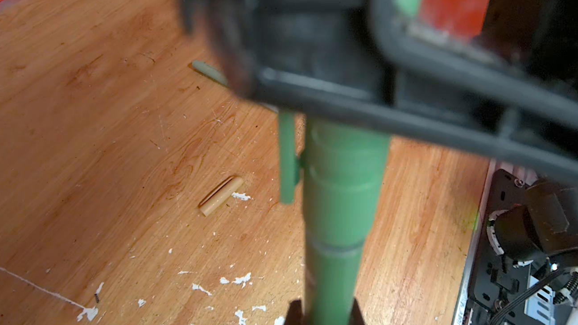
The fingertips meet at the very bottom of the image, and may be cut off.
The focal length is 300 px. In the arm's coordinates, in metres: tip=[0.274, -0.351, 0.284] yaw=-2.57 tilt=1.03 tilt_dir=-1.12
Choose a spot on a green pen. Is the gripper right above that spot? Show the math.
Green pen: at (334, 284)
Going straight down, the gripper lands at: (315, 313)
Gap right in the picture ~ -0.004 m
Gap up in the picture ~ 0.003 m
Picture right, in the arm's axes = (cos(yaw), sin(yaw)) = (cos(-2.57), sin(-2.57)) = (-0.841, -0.541)
Picture up, in the arm's axes = (-sin(yaw), cos(yaw)) = (0.541, -0.841)
Move = gap right * picture right + gap up * picture up = -0.004 * (-0.841, -0.541) + 0.003 * (0.541, -0.841) = (0.005, 0.000) m
New position = tip + move = (0.274, -0.351) + (0.005, 0.000) = (0.279, -0.351) m
Distance to move = sqrt(0.005**2 + 0.000**2) = 0.005 m
Lined up (within 0.02 m)? 0.005 < 0.02, so yes
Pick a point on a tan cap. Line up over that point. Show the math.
Tan cap: at (221, 195)
Going straight down, the gripper lands at: (315, 313)
Gap right in the picture ~ -0.064 m
Gap up in the picture ~ 0.132 m
Picture right, in the arm's axes = (cos(yaw), sin(yaw)) = (cos(-2.57), sin(-2.57)) = (-0.841, -0.541)
Picture up, in the arm's axes = (-sin(yaw), cos(yaw)) = (0.541, -0.841)
Move = gap right * picture right + gap up * picture up = -0.064 * (-0.841, -0.541) + 0.132 * (0.541, -0.841) = (0.125, -0.076) m
New position = tip + move = (0.274, -0.351) + (0.125, -0.076) = (0.399, -0.427) m
Distance to move = sqrt(0.125**2 + (-0.076)**2) = 0.146 m
Lined up before the move (within 0.02 m)? 0.146 >= 0.02, so no
